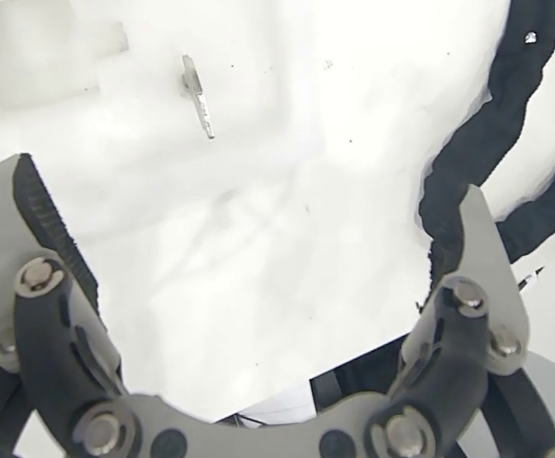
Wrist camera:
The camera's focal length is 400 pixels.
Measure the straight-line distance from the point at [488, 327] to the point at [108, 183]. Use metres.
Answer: ~0.169 metres
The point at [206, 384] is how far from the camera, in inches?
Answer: 11.6 inches, roughly.
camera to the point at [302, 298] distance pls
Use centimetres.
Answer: About 28.5 centimetres.
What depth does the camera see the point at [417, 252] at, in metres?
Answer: 0.307 metres or so.
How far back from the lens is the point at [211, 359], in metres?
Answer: Around 0.283 metres.
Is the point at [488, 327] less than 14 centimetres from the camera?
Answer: yes
